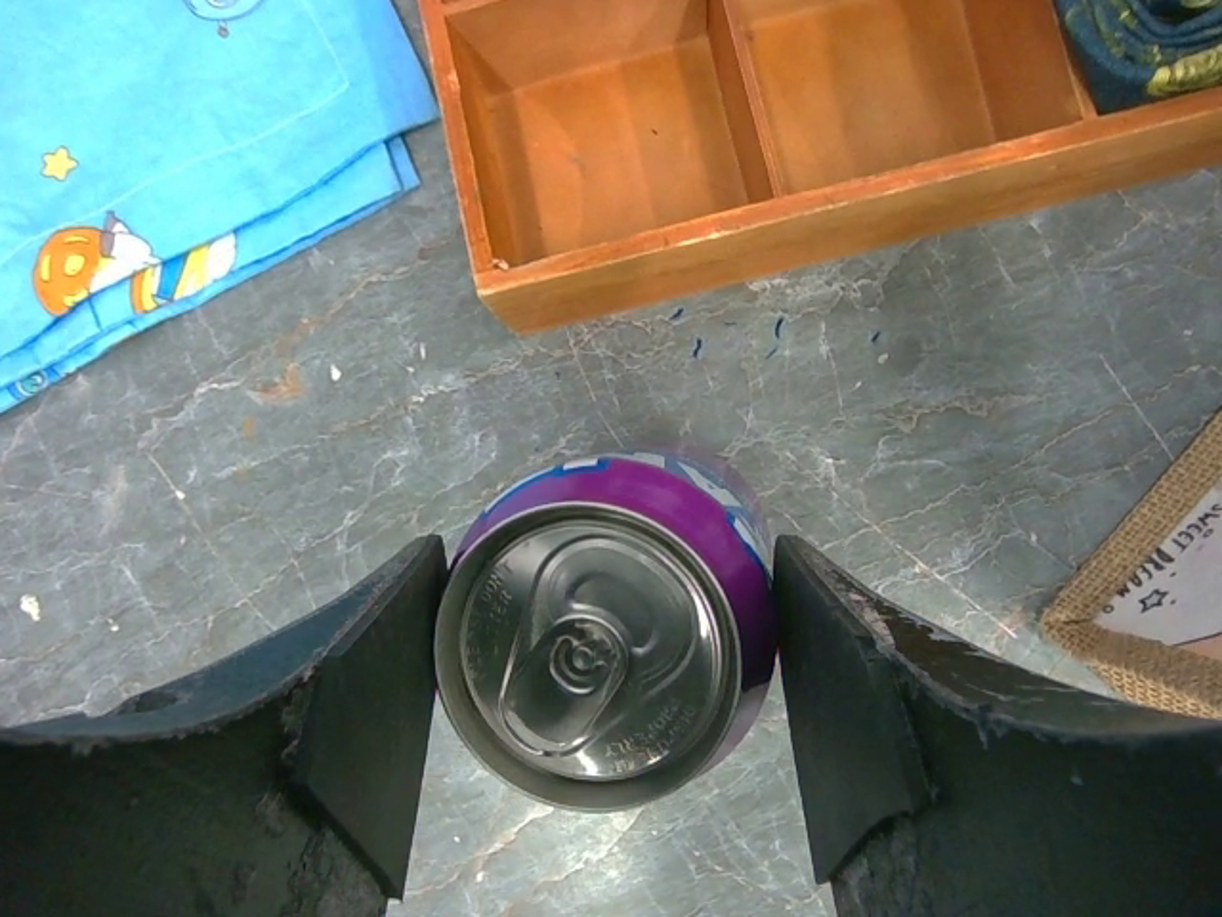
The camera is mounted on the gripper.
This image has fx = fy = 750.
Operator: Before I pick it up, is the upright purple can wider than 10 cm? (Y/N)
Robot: N
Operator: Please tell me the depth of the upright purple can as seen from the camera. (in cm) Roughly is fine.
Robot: 12 cm
